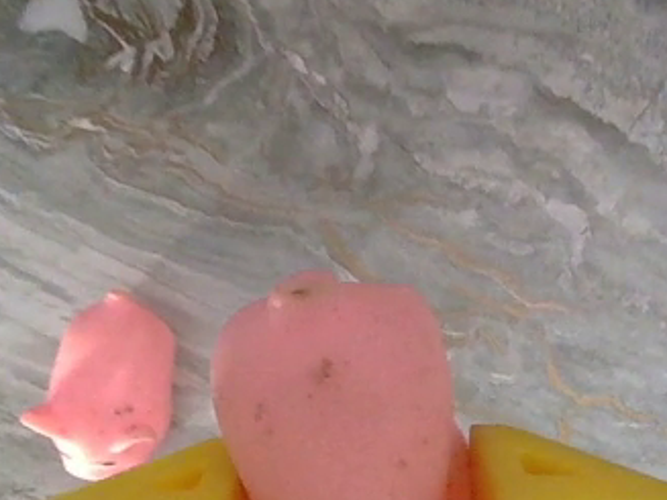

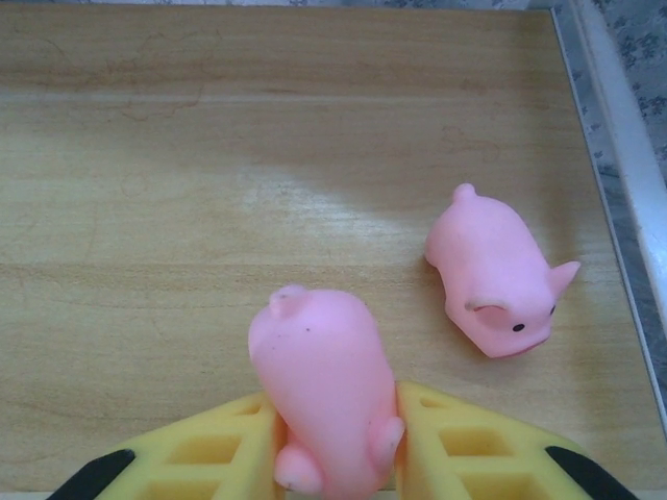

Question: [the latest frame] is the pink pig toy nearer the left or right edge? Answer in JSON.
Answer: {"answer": "right"}

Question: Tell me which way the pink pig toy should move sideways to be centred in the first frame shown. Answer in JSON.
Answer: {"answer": "right"}

